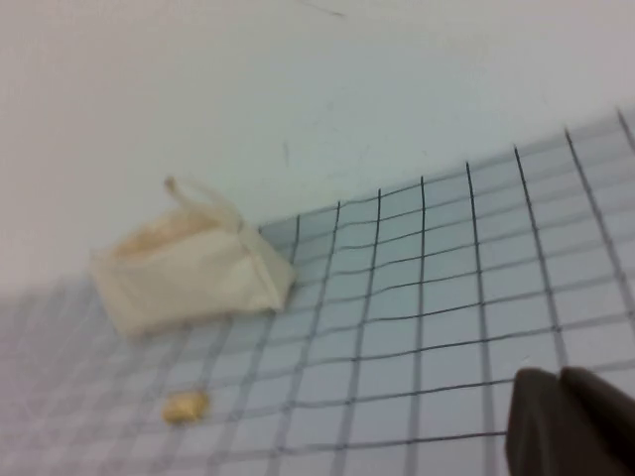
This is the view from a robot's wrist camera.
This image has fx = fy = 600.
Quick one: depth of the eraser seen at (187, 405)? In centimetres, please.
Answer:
50.0 cm.
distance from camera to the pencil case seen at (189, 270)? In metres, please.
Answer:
0.541 m.
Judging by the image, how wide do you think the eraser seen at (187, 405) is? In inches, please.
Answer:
1.6 in.
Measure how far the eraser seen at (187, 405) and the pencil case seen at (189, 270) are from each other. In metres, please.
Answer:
0.118 m.
